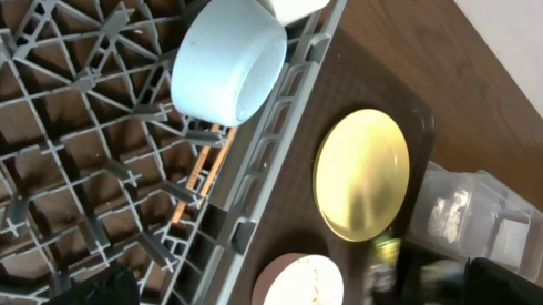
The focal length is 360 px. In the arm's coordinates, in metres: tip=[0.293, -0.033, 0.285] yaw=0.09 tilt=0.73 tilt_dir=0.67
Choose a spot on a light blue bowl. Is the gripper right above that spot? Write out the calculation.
Light blue bowl: pixel (228, 63)
Going straight down, the gripper lands at: (104, 168)
Gap right in the image ~ 0.067 m
Gap up in the image ~ 0.084 m
Image right, in the arm's axes = (cos(yaw), sin(yaw)) = (cos(0.09), sin(0.09)) = (0.996, 0.090)
Image up, in the arm's axes = (-sin(yaw), cos(yaw)) = (-0.090, 0.996)
Move = gap right * image right + gap up * image up = 0.067 * (0.996, 0.090) + 0.084 * (-0.090, 0.996) = (0.059, 0.090) m
Target = tip + move = (0.293, -0.033) + (0.059, 0.090) = (0.352, 0.057) m
Distance to move = sqrt(0.059**2 + 0.090**2) = 0.108 m
Lined up (within 0.02 m)? 0.108 >= 0.02, so no
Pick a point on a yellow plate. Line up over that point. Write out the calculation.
Yellow plate: pixel (361, 168)
Going straight down, the gripper lands at: (104, 168)
Gap right in the image ~ 0.330 m
Gap up in the image ~ -0.021 m
Image right, in the arm's axes = (cos(yaw), sin(yaw)) = (cos(0.09), sin(0.09)) = (0.996, 0.090)
Image up, in the arm's axes = (-sin(yaw), cos(yaw)) = (-0.090, 0.996)
Move = gap right * image right + gap up * image up = 0.330 * (0.996, 0.090) + (-0.021) * (-0.090, 0.996) = (0.331, 0.009) m
Target = tip + move = (0.293, -0.033) + (0.331, 0.009) = (0.624, -0.024) m
Distance to move = sqrt(0.331**2 + 0.009**2) = 0.331 m
Already lined up (within 0.02 m)? 0.331 >= 0.02, so no
